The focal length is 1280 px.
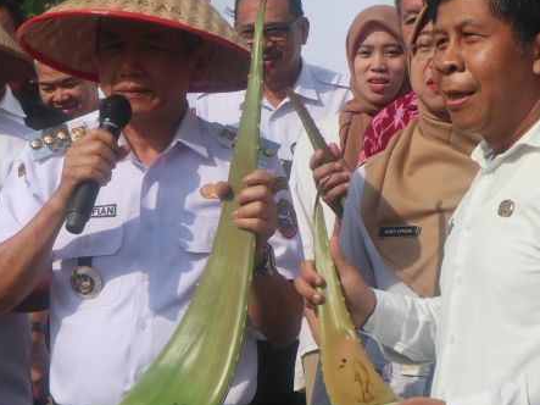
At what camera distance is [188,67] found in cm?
290

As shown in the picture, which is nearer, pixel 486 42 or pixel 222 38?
pixel 486 42

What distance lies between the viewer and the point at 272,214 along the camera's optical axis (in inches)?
94.8

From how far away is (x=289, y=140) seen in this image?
435 cm

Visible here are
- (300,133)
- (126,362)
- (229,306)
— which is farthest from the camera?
(300,133)

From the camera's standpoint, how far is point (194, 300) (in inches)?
88.8

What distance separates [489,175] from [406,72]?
1667 millimetres

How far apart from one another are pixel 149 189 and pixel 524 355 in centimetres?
102

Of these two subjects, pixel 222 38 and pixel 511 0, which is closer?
pixel 511 0

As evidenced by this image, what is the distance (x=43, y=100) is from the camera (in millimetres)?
4902

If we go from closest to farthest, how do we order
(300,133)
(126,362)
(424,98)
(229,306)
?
(229,306), (126,362), (424,98), (300,133)

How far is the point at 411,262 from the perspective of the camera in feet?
10.0

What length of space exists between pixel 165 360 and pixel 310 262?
1.04 ft

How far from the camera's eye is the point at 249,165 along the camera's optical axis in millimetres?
2364

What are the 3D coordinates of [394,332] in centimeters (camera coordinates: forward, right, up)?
(249, 24, -25)

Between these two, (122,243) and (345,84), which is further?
(345,84)

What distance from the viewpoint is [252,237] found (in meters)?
2.32

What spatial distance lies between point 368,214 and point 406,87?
988 millimetres

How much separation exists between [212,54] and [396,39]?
3.58ft

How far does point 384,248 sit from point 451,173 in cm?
24

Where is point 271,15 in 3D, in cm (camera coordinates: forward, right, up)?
(433, 0, 63)

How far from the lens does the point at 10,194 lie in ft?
9.42

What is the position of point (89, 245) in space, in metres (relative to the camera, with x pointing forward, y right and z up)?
(2.79, -0.39, -0.09)
